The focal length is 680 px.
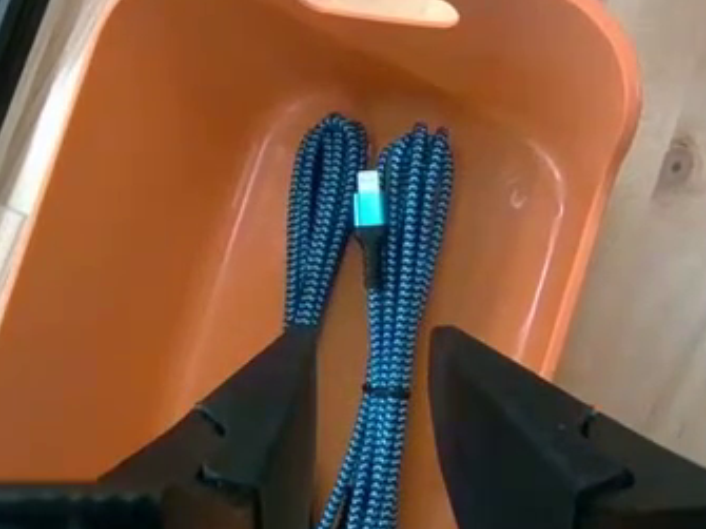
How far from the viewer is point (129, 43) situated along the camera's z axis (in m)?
0.192

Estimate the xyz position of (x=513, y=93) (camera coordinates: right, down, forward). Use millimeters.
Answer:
(45, -49, 196)

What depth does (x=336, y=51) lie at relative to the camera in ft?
0.692

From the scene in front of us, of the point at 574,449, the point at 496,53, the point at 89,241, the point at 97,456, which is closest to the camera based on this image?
the point at 574,449

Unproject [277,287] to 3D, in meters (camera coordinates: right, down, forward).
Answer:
(-0.027, 0.008, 0.240)

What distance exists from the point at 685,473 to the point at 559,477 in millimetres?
11

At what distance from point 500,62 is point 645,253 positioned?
7.2 centimetres

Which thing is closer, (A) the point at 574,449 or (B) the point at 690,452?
(A) the point at 574,449

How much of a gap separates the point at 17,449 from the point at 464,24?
0.580ft

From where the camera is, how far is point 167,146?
0.712ft

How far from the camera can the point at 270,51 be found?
21.4 centimetres

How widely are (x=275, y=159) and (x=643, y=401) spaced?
0.140 m

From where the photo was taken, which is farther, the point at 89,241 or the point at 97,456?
the point at 97,456

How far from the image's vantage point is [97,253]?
0.208 meters

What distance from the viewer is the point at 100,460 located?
0.758 ft

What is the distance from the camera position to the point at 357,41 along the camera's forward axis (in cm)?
20.1

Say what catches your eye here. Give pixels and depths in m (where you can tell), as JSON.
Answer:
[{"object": "blue braided cable", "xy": [376, 270]}, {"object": "orange bin", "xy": [152, 184], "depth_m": 0.218}]

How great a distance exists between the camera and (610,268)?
20.8 cm
